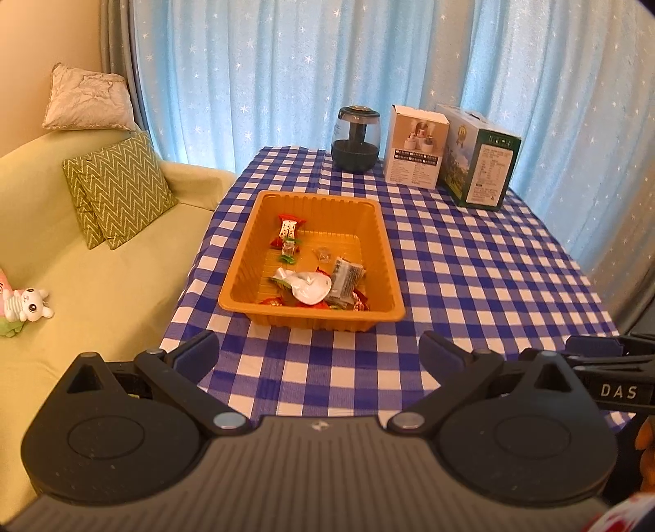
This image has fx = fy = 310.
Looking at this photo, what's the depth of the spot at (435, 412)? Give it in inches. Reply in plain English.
From the viewpoint of this photo, the spot at (435, 412) is 2.4 in away.
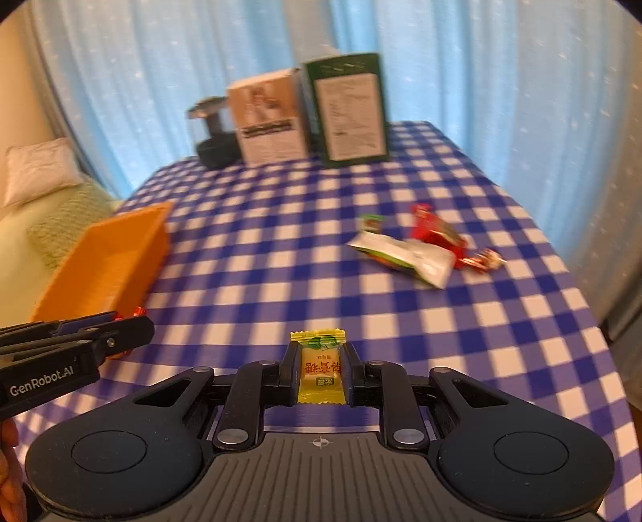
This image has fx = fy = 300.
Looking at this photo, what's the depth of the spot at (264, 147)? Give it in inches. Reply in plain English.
From the viewpoint of this photo, the spot at (264, 147) is 22.7 in away.
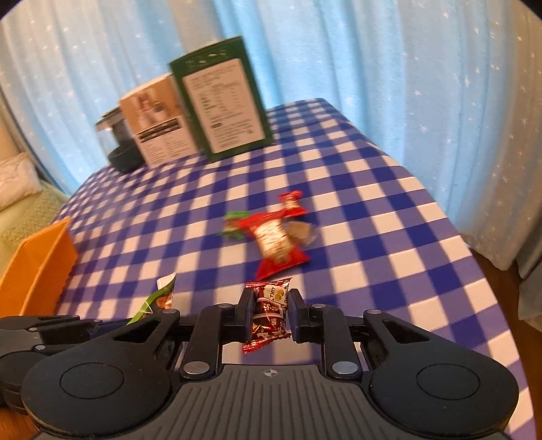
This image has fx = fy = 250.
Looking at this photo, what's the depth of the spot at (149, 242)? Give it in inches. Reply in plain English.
From the viewpoint of this photo, the spot at (149, 242) is 12.8 in away.
